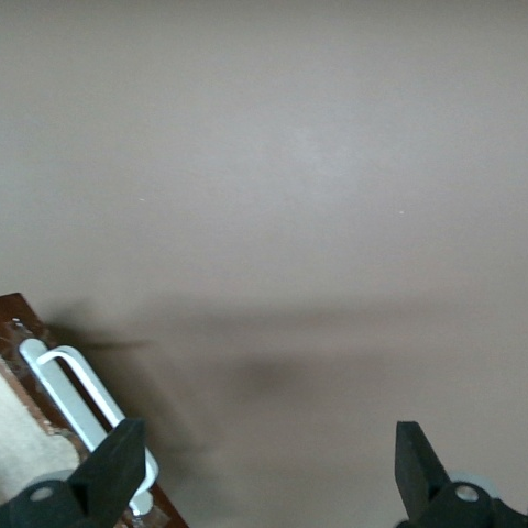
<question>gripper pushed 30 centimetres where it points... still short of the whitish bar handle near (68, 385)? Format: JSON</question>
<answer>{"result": false}</answer>
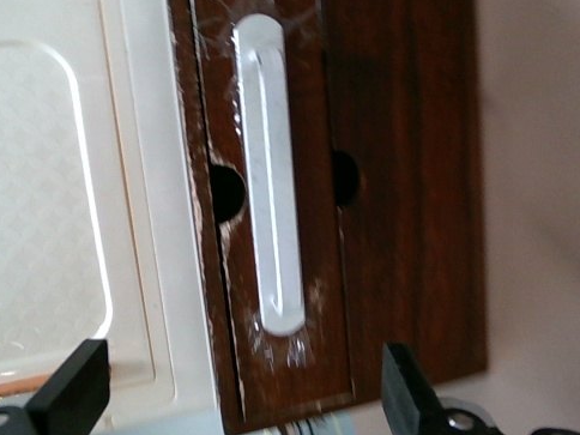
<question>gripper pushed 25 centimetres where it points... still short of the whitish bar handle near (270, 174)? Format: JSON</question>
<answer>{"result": false}</answer>
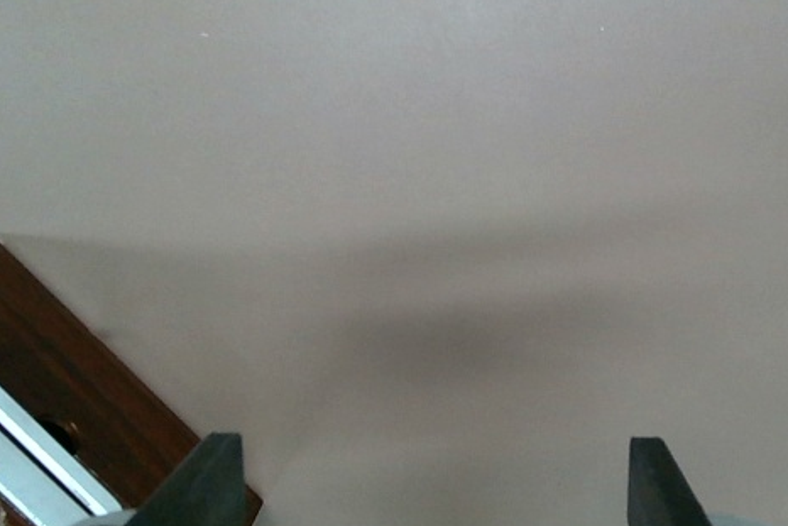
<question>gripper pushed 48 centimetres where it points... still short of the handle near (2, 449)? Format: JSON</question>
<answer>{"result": false}</answer>
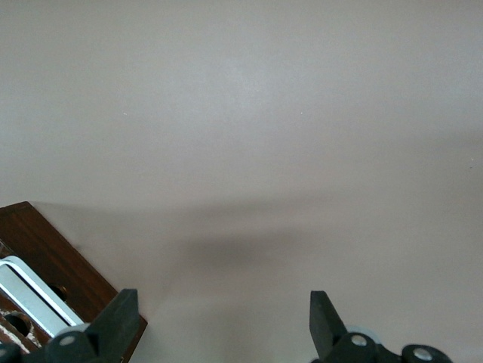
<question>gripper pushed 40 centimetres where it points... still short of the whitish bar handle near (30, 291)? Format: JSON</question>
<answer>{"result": false}</answer>
